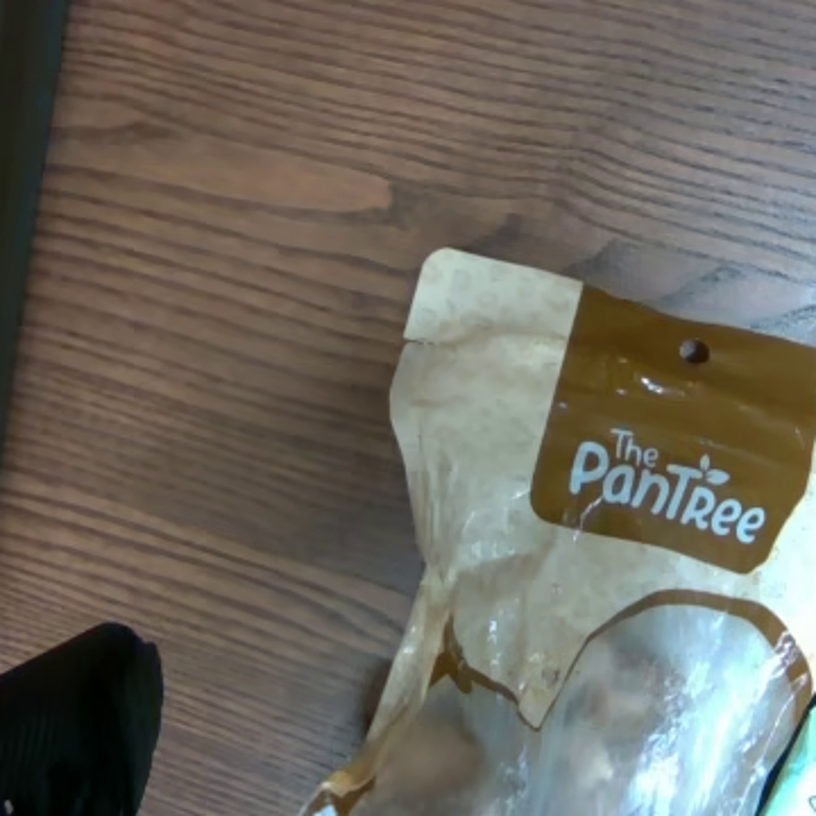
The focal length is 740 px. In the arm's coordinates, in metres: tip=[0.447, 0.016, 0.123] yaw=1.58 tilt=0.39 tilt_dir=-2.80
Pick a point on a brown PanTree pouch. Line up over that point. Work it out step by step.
Brown PanTree pouch: at (681, 474)
Going straight down, the gripper lands at: (543, 516)
Offset right in the image ≈ 0.033 m
Offset up in the image ≈ 0.011 m
Image right, in the arm's axes = (cos(yaw), sin(yaw)) = (cos(1.58), sin(1.58)) = (-0.009, 1.000)
Image up, in the arm's axes = (-sin(yaw), cos(yaw)) = (-1.000, -0.009)
Move = offset right × image right + offset up × image up = 0.033 × (-0.009, 1.000) + 0.011 × (-1.000, -0.009) = (-0.011, 0.033) m
Goal = tip + move = (0.447, 0.016) + (-0.011, 0.033) = (0.436, 0.049) m
Length of the move = √((-0.011)² + 0.033²) = 0.035 m
Lined up before moving (within 0.02 m)? 0.035 ≥ 0.02, so no
